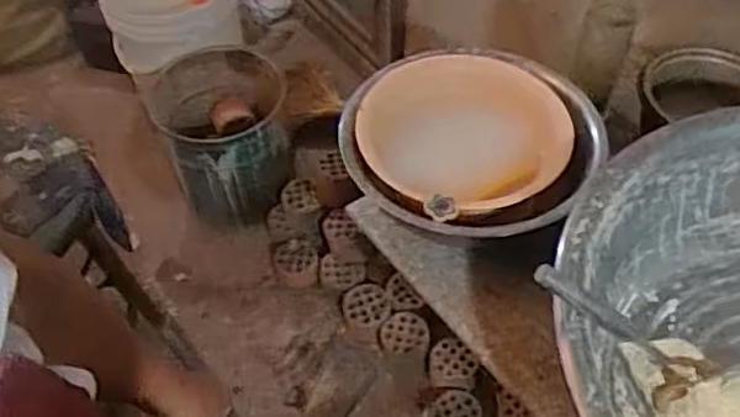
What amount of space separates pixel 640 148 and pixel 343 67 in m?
1.418

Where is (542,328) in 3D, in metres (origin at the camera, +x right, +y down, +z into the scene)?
(0.198, 0.138, 0.872)

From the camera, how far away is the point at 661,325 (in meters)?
0.887

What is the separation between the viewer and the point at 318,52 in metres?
2.192

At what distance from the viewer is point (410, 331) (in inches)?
60.71

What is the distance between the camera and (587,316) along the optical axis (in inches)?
27.63

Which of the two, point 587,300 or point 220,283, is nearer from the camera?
point 587,300

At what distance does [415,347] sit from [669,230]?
73.0cm

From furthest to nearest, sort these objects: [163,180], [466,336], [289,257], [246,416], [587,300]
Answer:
[163,180], [289,257], [246,416], [466,336], [587,300]

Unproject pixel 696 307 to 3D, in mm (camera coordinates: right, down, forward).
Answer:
(391, 119, 911)

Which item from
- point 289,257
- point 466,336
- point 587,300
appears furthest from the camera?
point 289,257

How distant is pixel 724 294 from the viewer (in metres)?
0.921

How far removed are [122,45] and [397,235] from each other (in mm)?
1148

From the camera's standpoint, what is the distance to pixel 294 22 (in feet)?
7.208

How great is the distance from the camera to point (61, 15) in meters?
2.163

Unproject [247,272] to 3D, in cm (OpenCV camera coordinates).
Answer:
(-27.5, 14.2, 170.0)

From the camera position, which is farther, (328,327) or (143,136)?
(143,136)

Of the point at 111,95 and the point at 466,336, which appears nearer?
the point at 466,336

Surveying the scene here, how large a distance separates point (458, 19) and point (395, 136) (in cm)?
69.1

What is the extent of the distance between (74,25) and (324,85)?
793 millimetres

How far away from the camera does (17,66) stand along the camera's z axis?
2.176 meters

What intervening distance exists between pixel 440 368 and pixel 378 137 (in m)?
0.632

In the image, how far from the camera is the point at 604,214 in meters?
0.780
